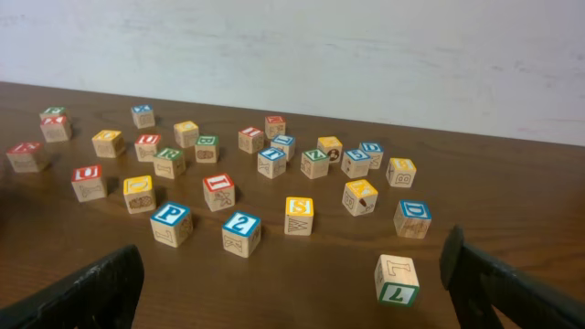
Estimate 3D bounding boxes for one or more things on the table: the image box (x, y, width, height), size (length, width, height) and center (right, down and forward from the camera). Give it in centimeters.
wooden alphabet block: [375, 254, 45, 52], [3.3, 2.9, 3.0], [9.1, 10.8, 27.0] cm
wooden alphabet block: [222, 211, 39, 47], [3.1, 2.9, 3.2], [-5.1, 7.4, 30.3] cm
wooden alphabet block: [150, 202, 43, 46], [3.2, 2.9, 3.3], [-12.4, 6.5, 30.7] cm
wooden alphabet block: [284, 196, 30, 40], [2.9, 2.7, 3.2], [0.6, 6.0, 33.2] cm

